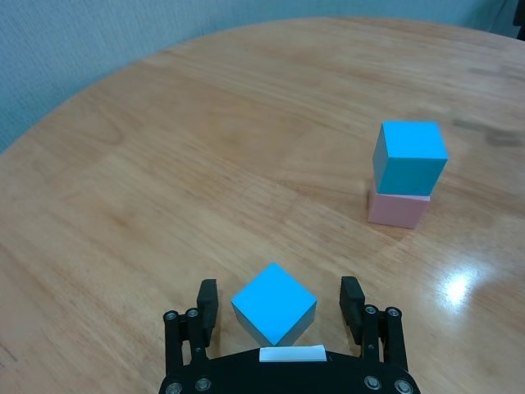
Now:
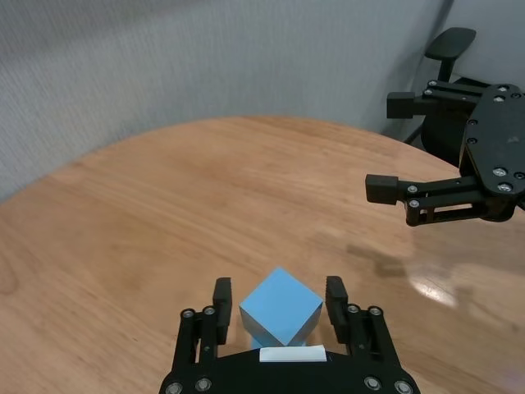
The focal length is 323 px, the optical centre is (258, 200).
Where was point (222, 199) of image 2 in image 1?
[316, 80]
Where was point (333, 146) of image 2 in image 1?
[430, 40]
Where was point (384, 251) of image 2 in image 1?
[495, 125]
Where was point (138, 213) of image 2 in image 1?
[231, 89]
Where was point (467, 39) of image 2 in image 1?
out of view
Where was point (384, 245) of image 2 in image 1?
[494, 120]
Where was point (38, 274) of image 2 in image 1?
[141, 131]
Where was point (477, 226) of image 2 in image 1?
out of view
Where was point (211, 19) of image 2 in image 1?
out of view
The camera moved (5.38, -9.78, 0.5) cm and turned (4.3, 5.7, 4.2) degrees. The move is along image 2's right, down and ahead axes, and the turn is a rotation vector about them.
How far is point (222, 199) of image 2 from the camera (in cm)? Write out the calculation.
In image 1: (316, 80)
Lens distortion: small
Corrected for the turn = (316, 80) rotated by (-4.3, -5.7, -4.2) degrees = (275, 105)
Disparity in y = 105 - 199 = -94 px
Pixels from centre = 105 - 200 = -95 px
Depth = (focal length * move down - pixels from centre * move ahead) / disparity = (323 * (-9.78) - (-95) * 0.5) / (-94) = (-3158.94 - (-47.5)) / (-94) = -3111.44 / (-94) = 33.1 cm
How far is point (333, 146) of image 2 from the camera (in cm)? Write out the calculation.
In image 1: (430, 40)
Lens distortion: small
Corrected for the turn = (430, 40) rotated by (-4.3, -5.7, -4.2) degrees = (376, 65)
Disparity in y = 65 - 146 = -81 px
Pixels from centre = 65 - 200 = -135 px
Depth = (focal length * move down - pixels from centre * move ahead) / disparity = (323 * (-9.78) - (-135) * 0.5) / (-81) = (-3158.94 - (-67.5)) / (-81) = -3091.44 / (-81) = 38.2 cm
